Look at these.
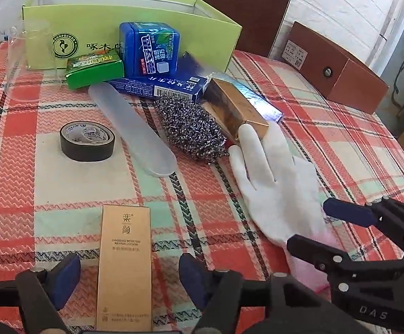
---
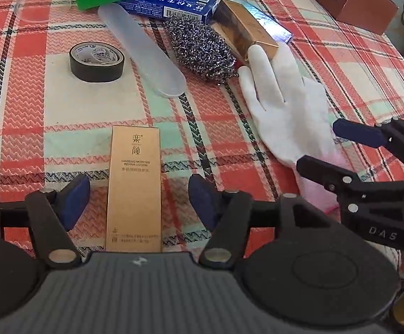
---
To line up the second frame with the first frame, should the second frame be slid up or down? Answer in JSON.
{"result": "down"}
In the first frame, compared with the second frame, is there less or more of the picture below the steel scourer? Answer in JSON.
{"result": "less"}
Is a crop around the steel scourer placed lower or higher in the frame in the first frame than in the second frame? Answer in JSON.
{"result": "lower"}
